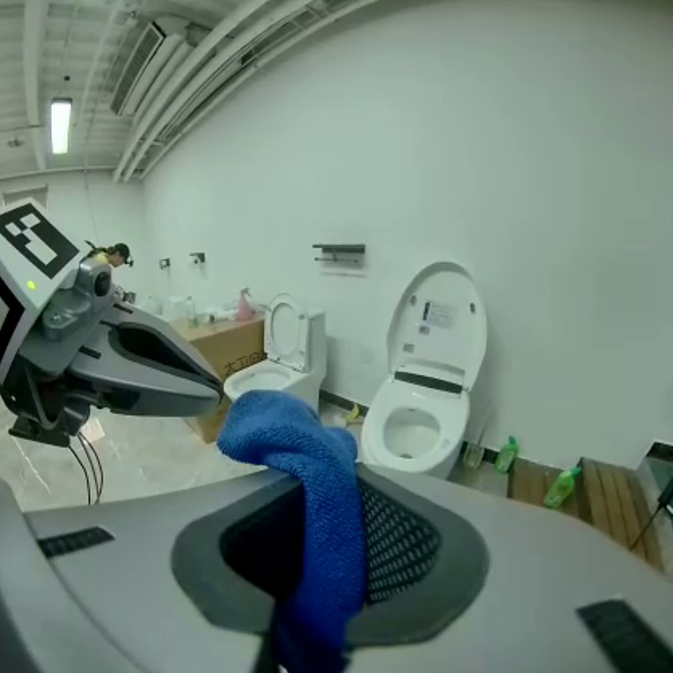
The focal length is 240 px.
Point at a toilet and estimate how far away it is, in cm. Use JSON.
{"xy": [417, 411], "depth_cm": 100.9}
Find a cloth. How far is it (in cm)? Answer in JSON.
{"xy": [314, 490], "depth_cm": 8.4}
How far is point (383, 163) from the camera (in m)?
1.076
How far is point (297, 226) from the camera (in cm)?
150.5
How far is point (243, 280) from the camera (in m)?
1.991
